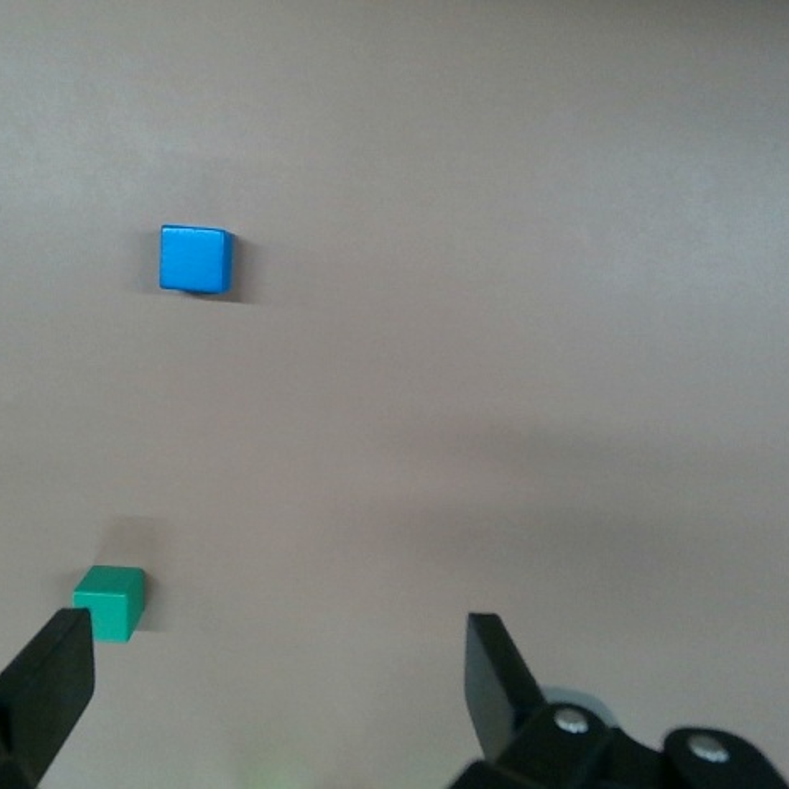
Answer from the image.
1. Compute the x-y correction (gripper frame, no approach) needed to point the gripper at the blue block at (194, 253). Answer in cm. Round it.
9 cm left and 13 cm up
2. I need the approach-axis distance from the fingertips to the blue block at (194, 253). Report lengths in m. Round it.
0.35 m
